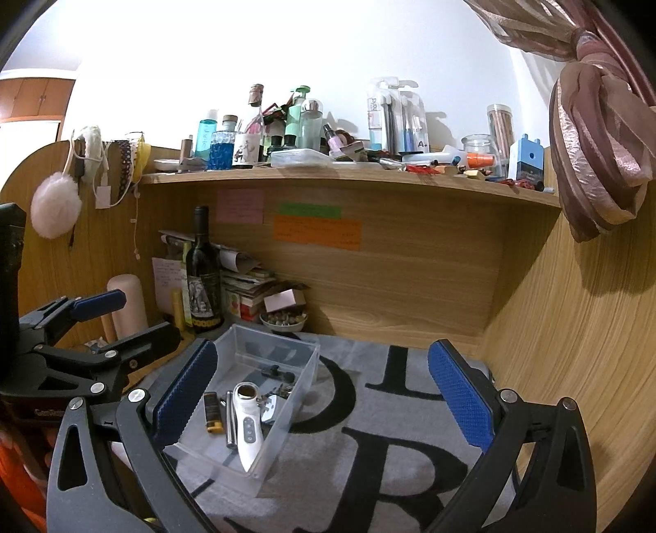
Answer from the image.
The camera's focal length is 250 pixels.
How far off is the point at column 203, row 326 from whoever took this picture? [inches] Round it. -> 19 inches
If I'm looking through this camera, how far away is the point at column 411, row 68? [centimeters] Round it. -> 41 centimeters
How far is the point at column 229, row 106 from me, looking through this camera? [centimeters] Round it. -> 56 centimeters
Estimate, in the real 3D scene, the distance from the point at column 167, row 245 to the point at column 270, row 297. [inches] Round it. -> 12 inches
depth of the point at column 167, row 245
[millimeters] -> 561 millimeters
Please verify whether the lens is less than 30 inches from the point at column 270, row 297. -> yep
